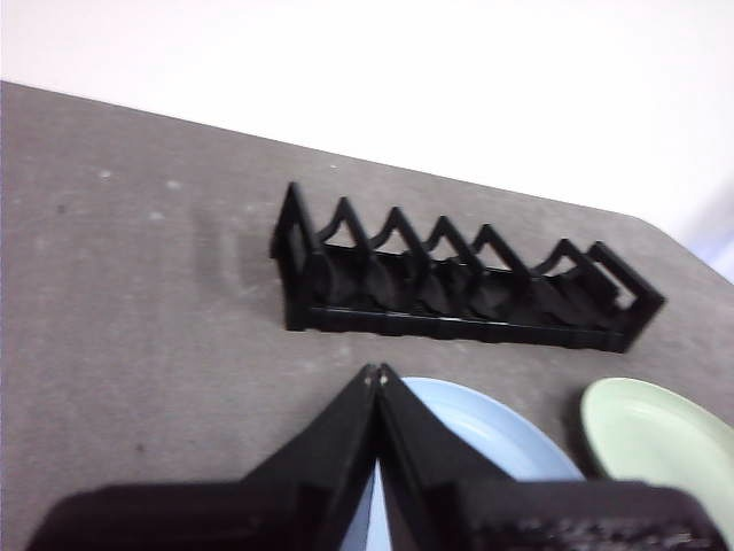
Q1. From the camera, how far is the surface at column 493, row 184 in mm? Format: JSON
A1. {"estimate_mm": 947}

Q2. what's the real distance the surface at column 30, row 68 to the blue plate at column 481, row 437
Measure in mm. Format: JSON
A2. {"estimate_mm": 650}

Q3. What's the range from the camera to the blue plate at column 481, row 437 in mm? Format: JSON
A3. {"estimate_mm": 388}

Q4. The surface at column 342, row 411 and the surface at column 707, row 237: which of them is farther from the lens? Format: JSON
A4. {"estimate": "surface at column 707, row 237"}

Q5. How much farther from the viewer is the green plate at column 660, row 442 than the surface at column 423, row 482 in mm? Format: JSON
A5. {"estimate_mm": 397}

Q6. Guess how far the surface at column 212, row 201 is from the lens. Measure in mm. Format: JSON
A6. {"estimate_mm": 556}

Q7. How far from the green plate at column 660, row 442 is the surface at column 212, row 201 in mm? Format: JSON
A7. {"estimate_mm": 495}

Q8. Depth check: which is nearer the camera, the surface at column 486, row 387 or the surface at column 30, row 68? Format: JSON
A8. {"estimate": "surface at column 486, row 387"}

